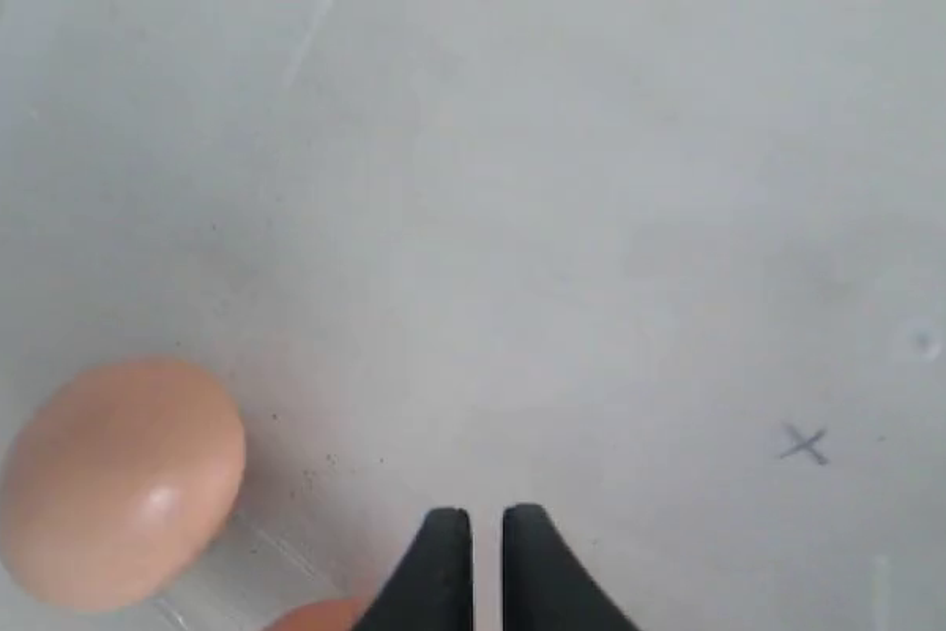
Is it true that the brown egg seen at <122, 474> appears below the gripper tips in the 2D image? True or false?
False.
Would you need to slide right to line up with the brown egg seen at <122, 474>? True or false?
false
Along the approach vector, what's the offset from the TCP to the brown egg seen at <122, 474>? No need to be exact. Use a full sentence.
The axial distance from the jaws to the brown egg seen at <122, 474> is 0.03 meters.
